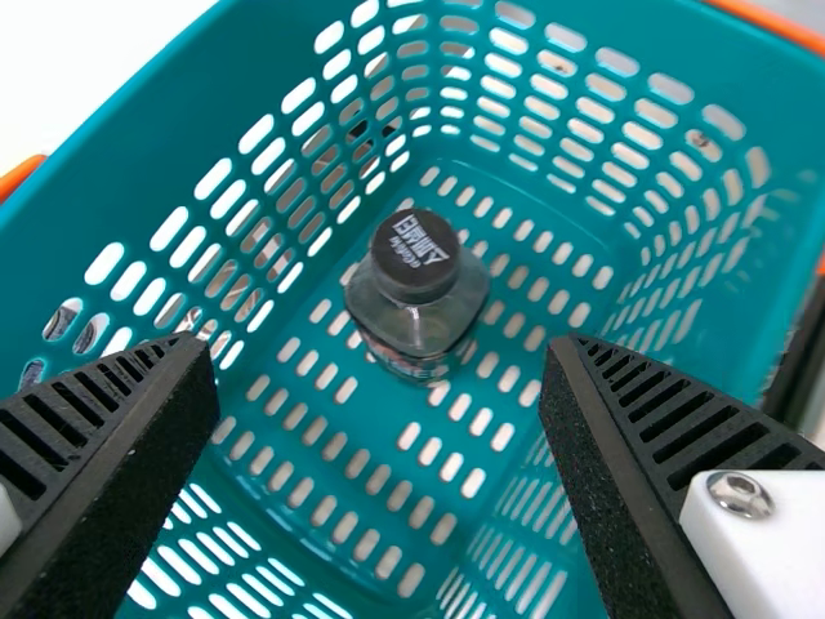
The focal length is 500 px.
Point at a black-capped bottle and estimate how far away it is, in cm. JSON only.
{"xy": [417, 290], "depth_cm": 21.0}
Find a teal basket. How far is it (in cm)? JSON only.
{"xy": [623, 154], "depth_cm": 33.2}
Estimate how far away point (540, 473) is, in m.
0.279
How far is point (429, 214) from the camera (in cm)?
22.2
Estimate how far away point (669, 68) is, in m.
0.274
